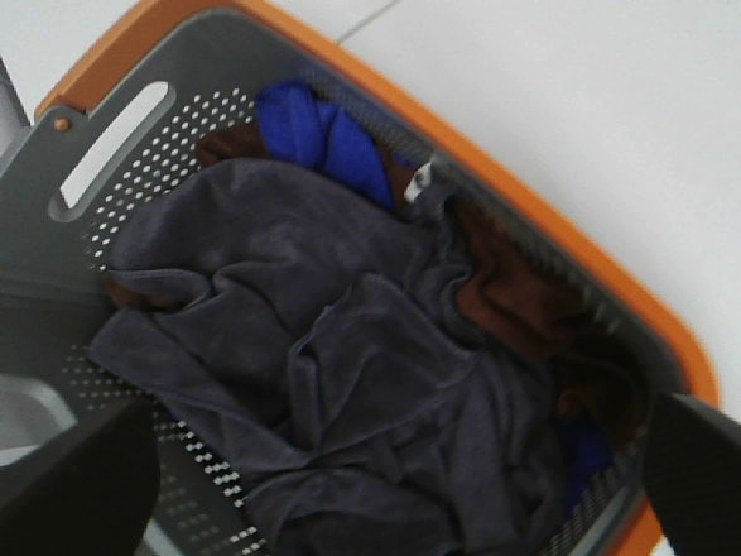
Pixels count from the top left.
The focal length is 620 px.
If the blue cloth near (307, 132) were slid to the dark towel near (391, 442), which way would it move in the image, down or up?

down

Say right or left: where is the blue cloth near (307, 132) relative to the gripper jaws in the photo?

left

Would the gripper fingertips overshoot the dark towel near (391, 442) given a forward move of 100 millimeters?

no

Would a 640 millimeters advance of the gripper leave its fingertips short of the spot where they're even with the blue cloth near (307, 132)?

no

